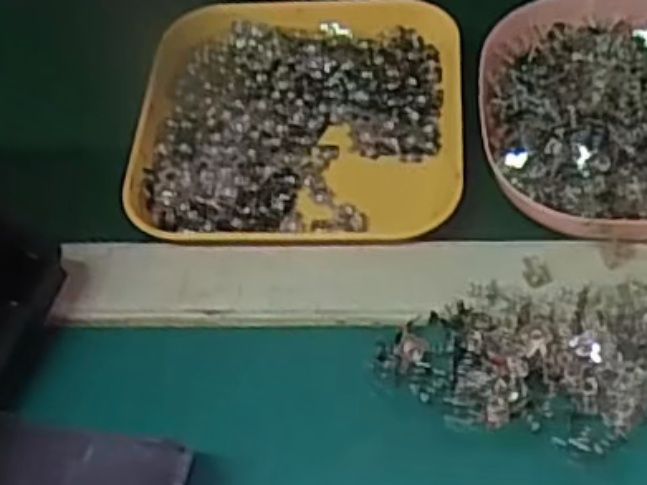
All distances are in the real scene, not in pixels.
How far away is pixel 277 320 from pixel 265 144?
96mm

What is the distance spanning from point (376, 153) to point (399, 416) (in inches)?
5.32

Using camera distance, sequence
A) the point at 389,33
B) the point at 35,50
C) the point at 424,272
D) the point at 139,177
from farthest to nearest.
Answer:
the point at 35,50 > the point at 389,33 > the point at 139,177 > the point at 424,272

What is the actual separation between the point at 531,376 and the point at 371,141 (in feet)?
0.47

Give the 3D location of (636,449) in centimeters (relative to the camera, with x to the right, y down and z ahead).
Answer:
(10.9, 7.2, 32.8)

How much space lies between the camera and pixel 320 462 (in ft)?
1.10

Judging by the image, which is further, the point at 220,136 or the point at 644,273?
the point at 220,136

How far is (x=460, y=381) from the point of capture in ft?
1.13

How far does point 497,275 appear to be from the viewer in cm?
37.3

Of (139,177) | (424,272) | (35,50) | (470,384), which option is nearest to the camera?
(470,384)

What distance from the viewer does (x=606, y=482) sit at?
325 millimetres

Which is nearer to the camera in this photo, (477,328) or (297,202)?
(477,328)

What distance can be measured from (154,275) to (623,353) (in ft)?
0.61

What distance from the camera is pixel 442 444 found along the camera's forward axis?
1.103 feet

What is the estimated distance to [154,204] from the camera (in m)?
0.41

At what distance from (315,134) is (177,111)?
66 mm

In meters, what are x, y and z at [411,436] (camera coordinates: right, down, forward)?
(0.031, 0.069, 0.338)

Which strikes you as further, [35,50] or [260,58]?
[35,50]

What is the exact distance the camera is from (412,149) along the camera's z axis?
42.7cm

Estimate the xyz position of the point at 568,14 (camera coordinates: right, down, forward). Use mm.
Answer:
(114, -107, 442)

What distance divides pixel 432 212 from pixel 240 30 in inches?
5.75

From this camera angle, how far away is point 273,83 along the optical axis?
1.492 feet

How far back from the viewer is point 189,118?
0.45 meters
